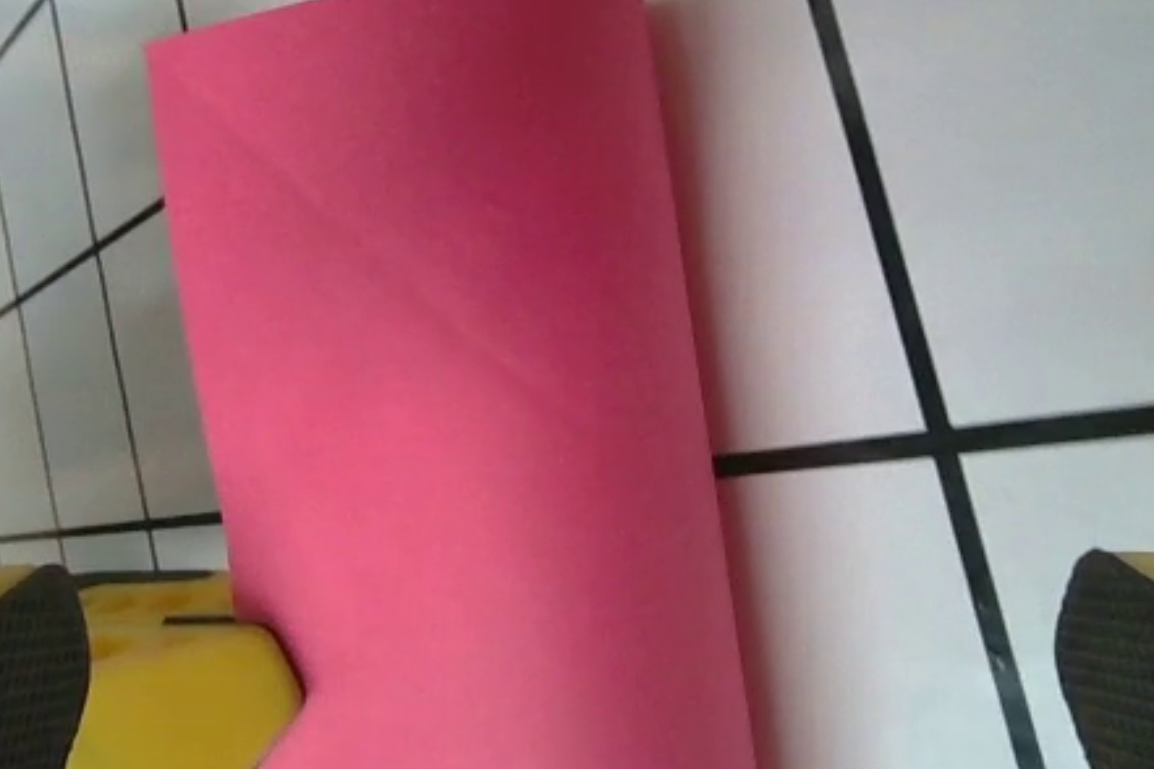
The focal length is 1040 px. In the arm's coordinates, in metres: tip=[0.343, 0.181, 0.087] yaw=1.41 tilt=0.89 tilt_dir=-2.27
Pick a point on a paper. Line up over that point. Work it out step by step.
Paper: pixel (446, 409)
Where the gripper would land: (961, 450)
Gap right in the image: about -0.054 m
Gap up in the image: about 0.006 m
Image right, in the arm's axes = (cos(yaw), sin(yaw)) = (cos(1.41), sin(1.41)) = (0.160, 0.987)
Image up, in the arm's axes = (-sin(yaw), cos(yaw)) = (-0.987, 0.160)
Move = gap right * image right + gap up * image up = -0.054 * (0.160, 0.987) + 0.006 * (-0.987, 0.160) = (-0.015, -0.052) m
New position = tip + move = (0.343, 0.181) + (-0.015, -0.052) = (0.328, 0.129) m
Distance to move = sqrt((-0.015)^2 + (-0.052)^2) = 0.054 m
Already lined up (within 0.02 m)? 0.054 >= 0.02, so no
